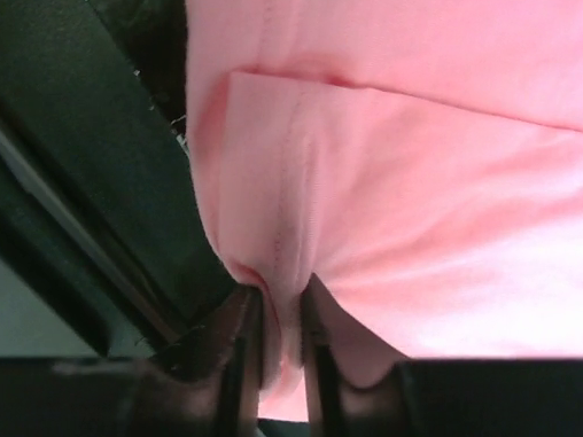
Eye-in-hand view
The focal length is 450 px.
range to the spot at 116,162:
12.2 centimeters.
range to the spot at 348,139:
12.9 centimeters.
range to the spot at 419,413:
3.4 centimeters.
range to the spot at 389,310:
15.6 centimeters.
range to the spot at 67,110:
11.4 centimeters.
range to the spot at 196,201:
13.1 centimeters.
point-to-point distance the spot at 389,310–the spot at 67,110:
11.7 centimeters.
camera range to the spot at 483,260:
15.5 centimeters.
